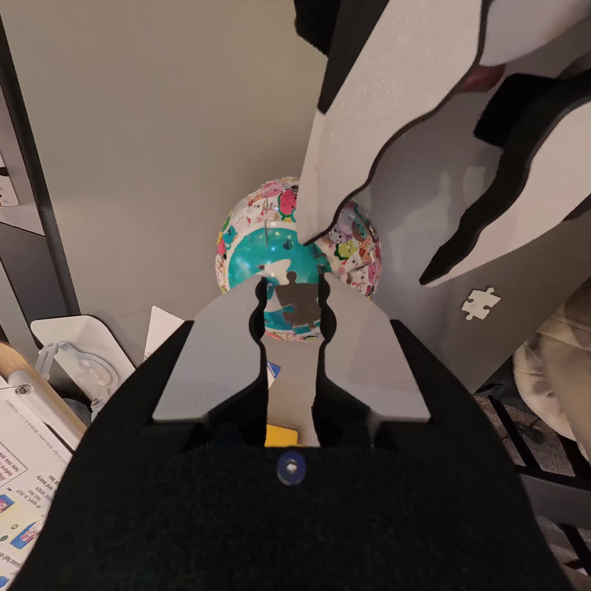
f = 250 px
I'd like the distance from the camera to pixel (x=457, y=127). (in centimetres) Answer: 19.6
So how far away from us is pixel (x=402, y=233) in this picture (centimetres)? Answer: 24.3
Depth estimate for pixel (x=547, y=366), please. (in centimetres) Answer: 28.2
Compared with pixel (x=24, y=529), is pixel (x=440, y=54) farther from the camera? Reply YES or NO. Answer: NO.
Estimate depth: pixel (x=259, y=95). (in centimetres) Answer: 21.1
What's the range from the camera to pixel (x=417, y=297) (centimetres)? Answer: 27.2
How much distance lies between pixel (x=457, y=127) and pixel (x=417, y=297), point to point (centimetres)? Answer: 15.5
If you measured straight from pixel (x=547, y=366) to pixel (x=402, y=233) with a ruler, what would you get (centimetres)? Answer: 23.3
